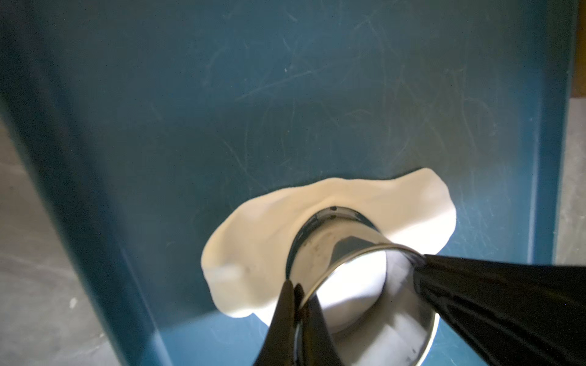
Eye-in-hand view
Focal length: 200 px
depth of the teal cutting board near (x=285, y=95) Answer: Approx. 111 mm
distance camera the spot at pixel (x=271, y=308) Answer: Approx. 124 mm
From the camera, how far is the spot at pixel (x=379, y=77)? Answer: Approx. 120 mm
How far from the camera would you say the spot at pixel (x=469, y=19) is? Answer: Approx. 124 mm
